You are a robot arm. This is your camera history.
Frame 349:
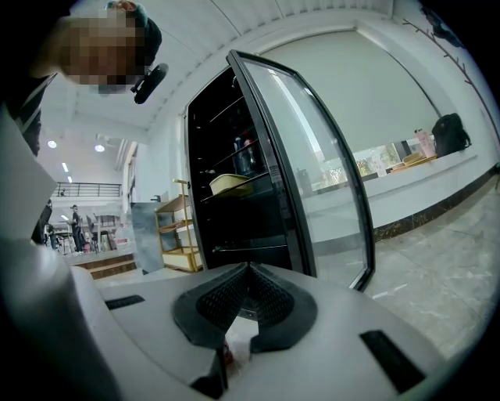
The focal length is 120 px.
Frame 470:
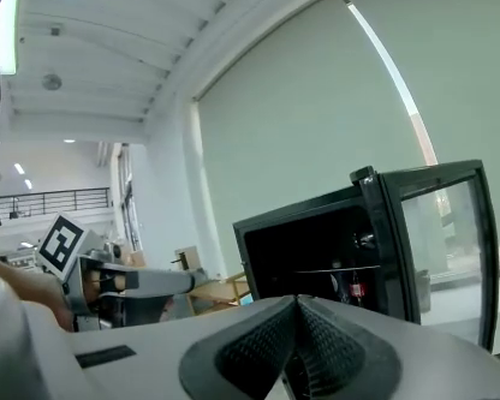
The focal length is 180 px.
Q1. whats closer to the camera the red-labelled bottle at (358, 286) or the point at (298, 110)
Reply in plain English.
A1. The red-labelled bottle at (358, 286), I think.

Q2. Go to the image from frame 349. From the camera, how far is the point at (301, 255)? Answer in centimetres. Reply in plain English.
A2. 18.9cm.

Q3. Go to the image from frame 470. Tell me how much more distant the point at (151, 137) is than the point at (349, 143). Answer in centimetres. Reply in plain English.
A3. 158.1cm, approximately.

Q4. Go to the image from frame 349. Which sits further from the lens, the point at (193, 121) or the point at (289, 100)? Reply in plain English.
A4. Probably the point at (193, 121).

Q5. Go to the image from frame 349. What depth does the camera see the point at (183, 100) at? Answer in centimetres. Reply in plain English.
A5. Depth: 155.9cm.

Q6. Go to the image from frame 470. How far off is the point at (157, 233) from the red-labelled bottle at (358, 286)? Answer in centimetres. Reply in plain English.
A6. I get 254.9cm.

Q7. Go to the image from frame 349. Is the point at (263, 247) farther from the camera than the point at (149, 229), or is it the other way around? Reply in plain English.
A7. The point at (149, 229) is further.

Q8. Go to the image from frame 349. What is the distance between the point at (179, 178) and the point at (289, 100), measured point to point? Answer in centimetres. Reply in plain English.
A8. It comes to 173.4cm.

